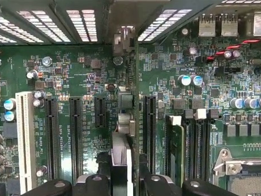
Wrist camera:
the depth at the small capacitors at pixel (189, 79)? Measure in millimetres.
about 186 millimetres
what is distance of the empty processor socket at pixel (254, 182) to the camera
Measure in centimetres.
about 20.8 centimetres
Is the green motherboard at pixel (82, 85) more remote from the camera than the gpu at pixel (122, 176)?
yes
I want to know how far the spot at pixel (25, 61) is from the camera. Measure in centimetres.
about 17.5 centimetres
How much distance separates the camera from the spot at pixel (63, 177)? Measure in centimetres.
about 18.7 centimetres
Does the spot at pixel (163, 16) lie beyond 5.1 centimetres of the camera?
yes
